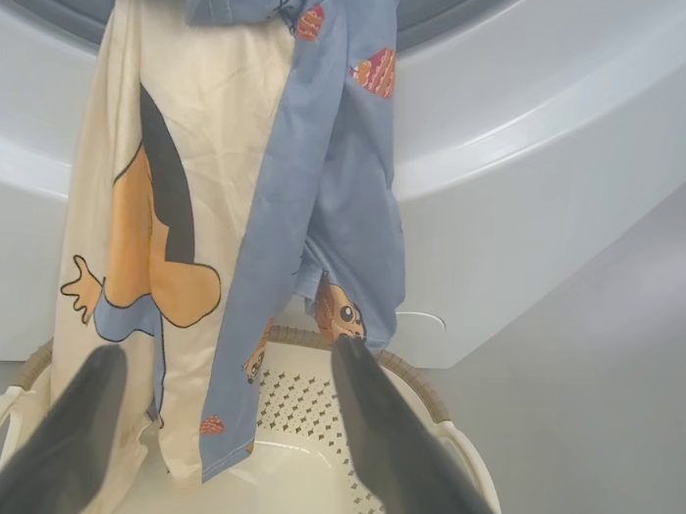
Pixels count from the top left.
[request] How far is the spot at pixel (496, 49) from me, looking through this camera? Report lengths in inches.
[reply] 10.2 in.
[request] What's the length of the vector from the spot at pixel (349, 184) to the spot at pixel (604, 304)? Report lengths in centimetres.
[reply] 60.5 cm.
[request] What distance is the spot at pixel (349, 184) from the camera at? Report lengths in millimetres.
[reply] 244 mm.
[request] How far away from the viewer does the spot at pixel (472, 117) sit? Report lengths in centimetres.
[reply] 28.4 cm.
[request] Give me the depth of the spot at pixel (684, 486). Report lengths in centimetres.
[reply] 57.7 cm.
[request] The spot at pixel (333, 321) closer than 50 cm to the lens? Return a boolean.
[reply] True
